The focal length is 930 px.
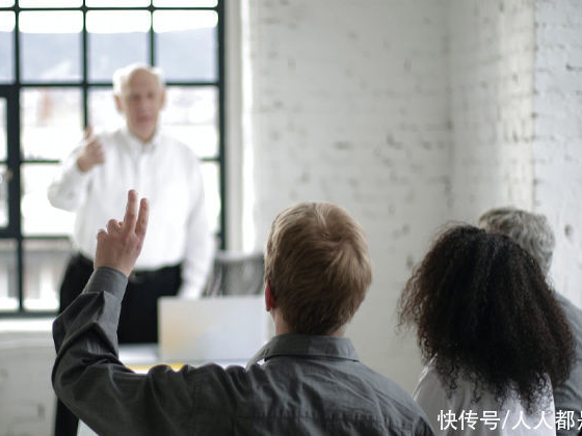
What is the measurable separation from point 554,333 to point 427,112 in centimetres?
299

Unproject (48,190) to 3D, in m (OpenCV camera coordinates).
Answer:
(-1.11, -0.13, 4.18)

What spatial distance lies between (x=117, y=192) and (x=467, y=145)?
1751 mm

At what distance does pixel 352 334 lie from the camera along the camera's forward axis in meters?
4.87

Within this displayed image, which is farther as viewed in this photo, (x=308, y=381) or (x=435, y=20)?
(x=435, y=20)

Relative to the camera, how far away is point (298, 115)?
478 cm

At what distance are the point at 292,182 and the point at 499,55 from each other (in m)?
1.20

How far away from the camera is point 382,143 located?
15.9 feet

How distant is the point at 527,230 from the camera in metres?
2.59

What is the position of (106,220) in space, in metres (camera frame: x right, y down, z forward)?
(-0.86, 0.01, 4.29)

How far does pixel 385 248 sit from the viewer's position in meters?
4.89

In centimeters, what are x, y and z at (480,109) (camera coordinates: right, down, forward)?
(90, -52, 450)

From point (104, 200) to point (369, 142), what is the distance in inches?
55.9

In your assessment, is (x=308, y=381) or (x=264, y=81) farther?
(x=264, y=81)

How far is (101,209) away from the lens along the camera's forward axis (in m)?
4.31

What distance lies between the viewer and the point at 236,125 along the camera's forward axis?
16.5 feet

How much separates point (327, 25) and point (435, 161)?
35.6 inches

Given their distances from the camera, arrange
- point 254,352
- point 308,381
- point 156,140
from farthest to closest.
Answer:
1. point 156,140
2. point 254,352
3. point 308,381

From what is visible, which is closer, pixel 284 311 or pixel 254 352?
pixel 284 311

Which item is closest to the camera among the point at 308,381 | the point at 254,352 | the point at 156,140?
the point at 308,381

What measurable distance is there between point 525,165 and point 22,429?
2.82 m

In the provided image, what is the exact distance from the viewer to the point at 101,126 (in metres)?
4.97

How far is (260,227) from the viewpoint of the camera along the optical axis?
4.76m
